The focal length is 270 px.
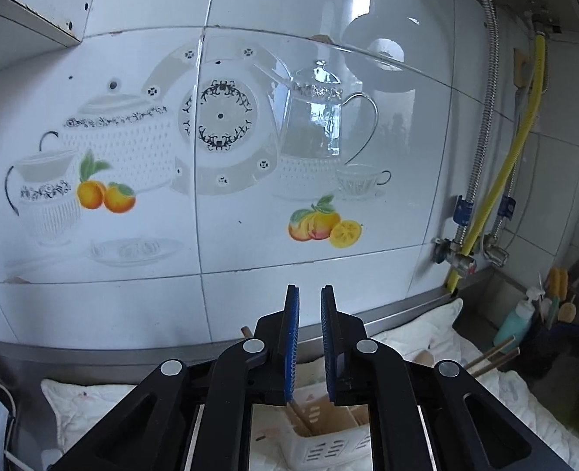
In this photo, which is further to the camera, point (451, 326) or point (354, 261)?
point (451, 326)

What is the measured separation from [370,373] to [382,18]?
0.338 metres

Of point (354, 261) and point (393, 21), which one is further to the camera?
point (354, 261)

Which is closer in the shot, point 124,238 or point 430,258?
point 124,238

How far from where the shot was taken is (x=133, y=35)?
157 millimetres

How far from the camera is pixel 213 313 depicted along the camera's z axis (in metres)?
0.309

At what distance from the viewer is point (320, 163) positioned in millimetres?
276

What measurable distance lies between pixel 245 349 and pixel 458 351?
552 mm

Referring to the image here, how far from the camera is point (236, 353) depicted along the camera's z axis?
72 millimetres

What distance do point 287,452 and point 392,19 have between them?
52.5cm

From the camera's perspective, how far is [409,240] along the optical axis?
0.377 metres

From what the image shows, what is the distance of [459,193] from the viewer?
1.242 feet

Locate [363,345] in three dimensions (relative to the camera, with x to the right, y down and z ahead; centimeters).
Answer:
(2.2, 3.3, 7.3)

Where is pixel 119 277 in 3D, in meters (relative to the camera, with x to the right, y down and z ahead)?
(-0.187, 0.047, 0.248)

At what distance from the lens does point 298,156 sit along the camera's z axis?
0.265m

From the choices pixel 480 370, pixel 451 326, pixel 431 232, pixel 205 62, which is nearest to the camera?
pixel 205 62

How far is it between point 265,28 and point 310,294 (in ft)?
1.037

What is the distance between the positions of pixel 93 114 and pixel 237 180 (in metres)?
0.161

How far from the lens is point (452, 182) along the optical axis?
36.3 cm

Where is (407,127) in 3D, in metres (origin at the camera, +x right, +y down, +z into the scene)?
(0.147, -0.136, 0.293)

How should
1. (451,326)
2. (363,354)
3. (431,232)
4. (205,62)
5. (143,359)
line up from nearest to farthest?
(363,354) < (205,62) < (143,359) < (431,232) < (451,326)

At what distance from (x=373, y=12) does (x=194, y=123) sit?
0.768 ft

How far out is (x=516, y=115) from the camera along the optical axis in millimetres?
358
